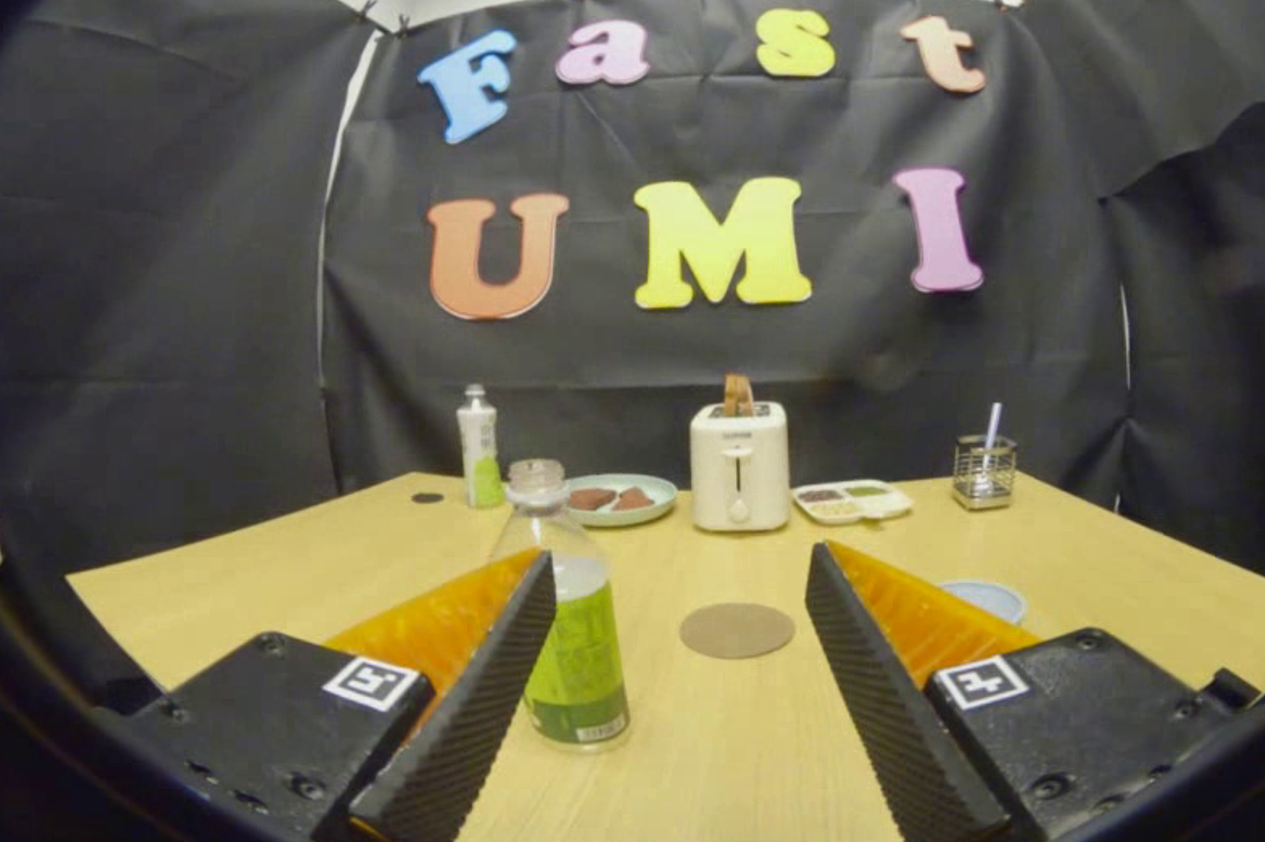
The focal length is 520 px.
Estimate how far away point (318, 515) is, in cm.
57.2
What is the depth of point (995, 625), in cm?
8.3
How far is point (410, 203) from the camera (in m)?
0.997
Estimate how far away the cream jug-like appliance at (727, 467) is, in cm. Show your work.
True size: about 12.1 cm
Opposite edges: (692, 468), (787, 466)
Size in the image = sqrt((787 - 692)^2 + (468 - 466)^2) = 95 px
Depth = focal length * true size / size in the image = 520 * 12.1 / 95 = 66.2 cm
